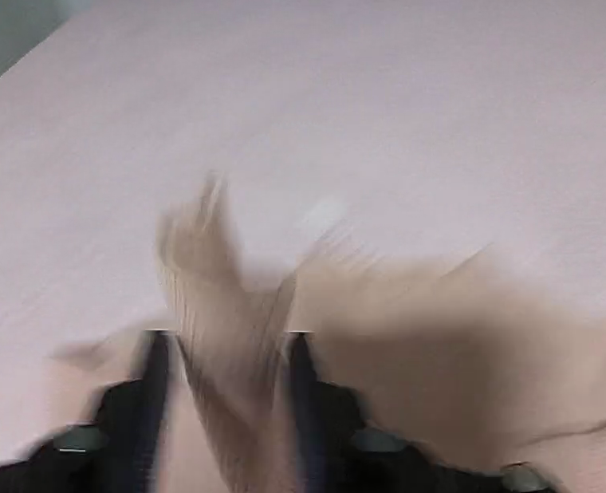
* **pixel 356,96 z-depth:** 0.479 meters
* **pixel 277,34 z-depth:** 0.622 meters
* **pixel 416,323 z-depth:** 0.280 meters
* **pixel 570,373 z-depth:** 0.245 meters
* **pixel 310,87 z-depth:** 0.504 meters
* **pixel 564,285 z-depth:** 0.289 meters
